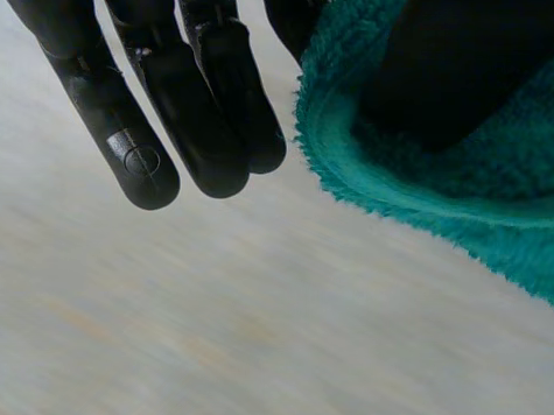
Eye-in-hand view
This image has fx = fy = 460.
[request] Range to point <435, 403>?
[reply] 0.493m
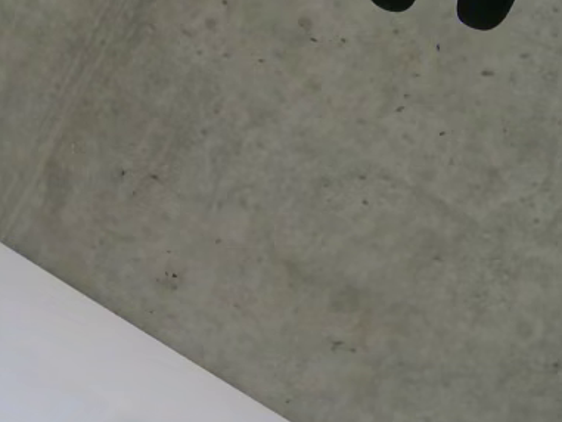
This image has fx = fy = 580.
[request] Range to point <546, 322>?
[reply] 0.653m
